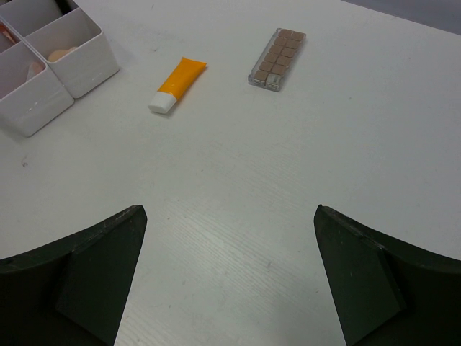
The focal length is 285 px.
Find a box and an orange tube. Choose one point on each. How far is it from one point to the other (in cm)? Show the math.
Box: pixel (79, 72), depth ≈ 42.0 cm
Orange tube: pixel (178, 84), depth ≈ 42.1 cm
Difference across the image ≈ 14.9 cm
Depth difference = 42.1 − 42.0 = 0.1 cm
Straight-line distance = √(difference across the image² + depth difference²) = √(14.9² + 0.1²) = 14.9 cm
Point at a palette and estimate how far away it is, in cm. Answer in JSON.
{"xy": [277, 57], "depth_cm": 44.2}
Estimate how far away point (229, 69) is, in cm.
45.2
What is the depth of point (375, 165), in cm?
35.0
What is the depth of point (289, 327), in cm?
27.4
